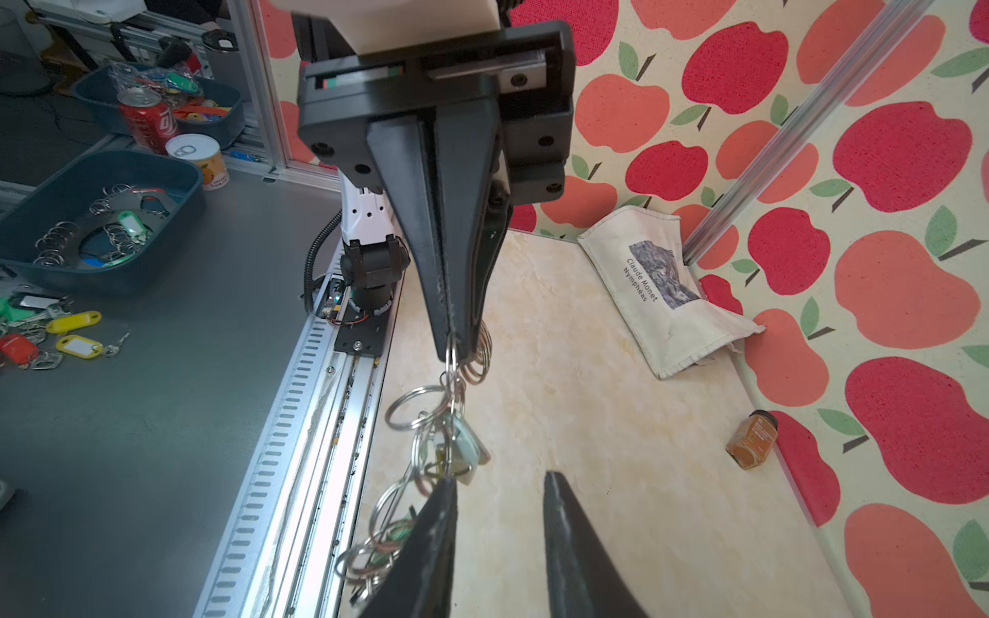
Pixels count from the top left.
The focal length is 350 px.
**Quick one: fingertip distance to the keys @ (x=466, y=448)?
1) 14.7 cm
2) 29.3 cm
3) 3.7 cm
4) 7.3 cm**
3)

